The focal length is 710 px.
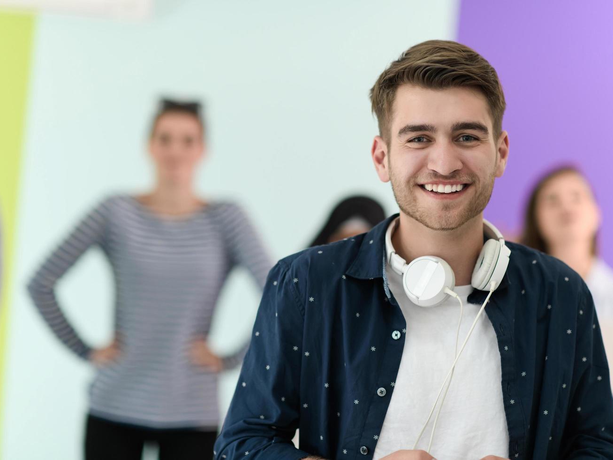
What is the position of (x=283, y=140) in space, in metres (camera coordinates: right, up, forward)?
(-0.11, 0.45, 3.59)

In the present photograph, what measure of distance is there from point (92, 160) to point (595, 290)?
2661 mm

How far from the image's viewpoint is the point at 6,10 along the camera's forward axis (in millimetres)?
3446

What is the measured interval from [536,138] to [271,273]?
2.75 meters

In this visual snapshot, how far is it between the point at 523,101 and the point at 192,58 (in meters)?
1.76

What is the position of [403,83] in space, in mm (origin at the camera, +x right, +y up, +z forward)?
(198, 298, 1436)

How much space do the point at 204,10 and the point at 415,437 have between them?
2.76m

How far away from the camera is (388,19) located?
3681 millimetres

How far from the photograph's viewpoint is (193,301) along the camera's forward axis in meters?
3.31

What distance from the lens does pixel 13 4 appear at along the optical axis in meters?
3.45

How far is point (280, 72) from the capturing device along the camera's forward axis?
357 centimetres

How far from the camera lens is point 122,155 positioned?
3.45 m

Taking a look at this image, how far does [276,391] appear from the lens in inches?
52.7

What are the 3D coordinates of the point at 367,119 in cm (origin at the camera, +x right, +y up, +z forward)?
(31, 57, 366)

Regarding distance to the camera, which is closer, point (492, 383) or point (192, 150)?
point (492, 383)

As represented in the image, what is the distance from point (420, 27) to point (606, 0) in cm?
104

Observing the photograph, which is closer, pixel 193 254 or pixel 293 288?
pixel 293 288

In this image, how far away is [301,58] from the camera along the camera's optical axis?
3.60m

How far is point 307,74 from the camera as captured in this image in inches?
142

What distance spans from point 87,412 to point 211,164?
1.32m

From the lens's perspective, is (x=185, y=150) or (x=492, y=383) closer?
(x=492, y=383)
